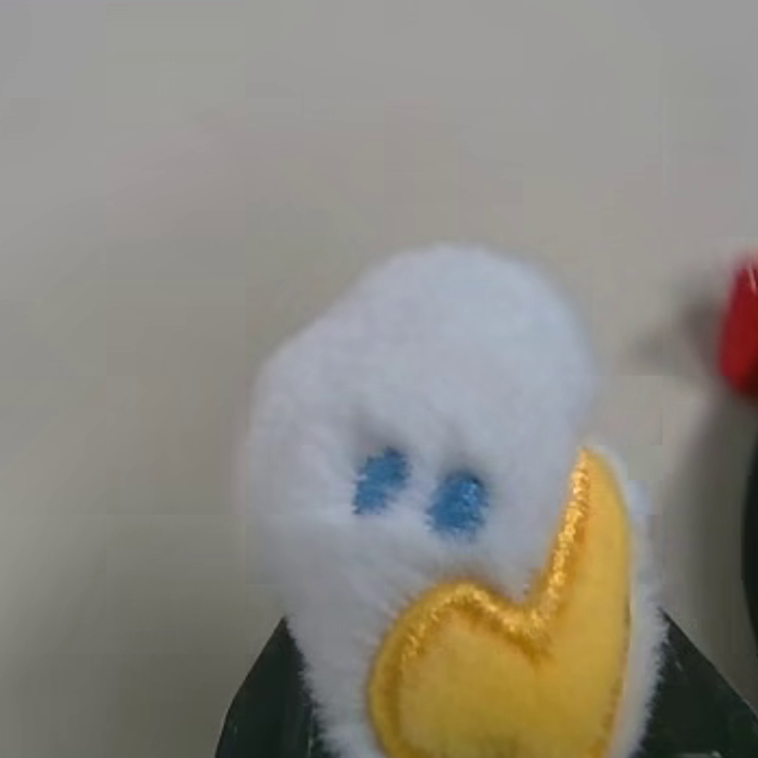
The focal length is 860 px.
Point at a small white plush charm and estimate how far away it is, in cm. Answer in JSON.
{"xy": [450, 535], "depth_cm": 6.4}
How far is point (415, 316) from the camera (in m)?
0.077
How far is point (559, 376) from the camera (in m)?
0.070
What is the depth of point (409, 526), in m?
0.065
